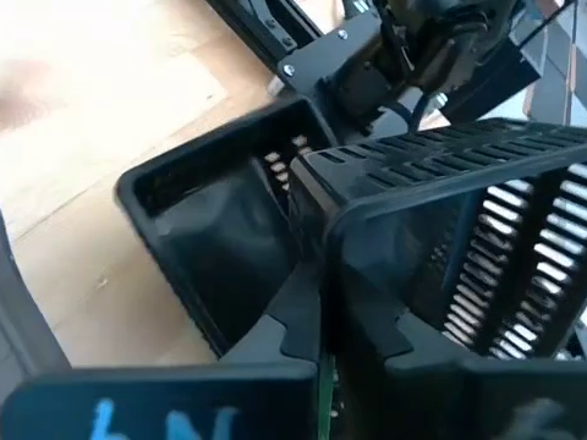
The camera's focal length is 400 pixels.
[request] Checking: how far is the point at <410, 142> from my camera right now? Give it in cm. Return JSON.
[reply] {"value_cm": 13.9}
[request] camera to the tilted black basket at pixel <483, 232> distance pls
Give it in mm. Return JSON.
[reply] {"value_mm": 175}
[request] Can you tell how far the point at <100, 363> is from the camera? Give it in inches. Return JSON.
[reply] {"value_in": 7.5}
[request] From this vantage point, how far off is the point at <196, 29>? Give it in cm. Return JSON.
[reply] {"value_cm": 32.6}
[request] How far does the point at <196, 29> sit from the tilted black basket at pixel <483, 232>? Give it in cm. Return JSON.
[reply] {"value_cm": 27.9}
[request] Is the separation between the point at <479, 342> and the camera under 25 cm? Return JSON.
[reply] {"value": true}
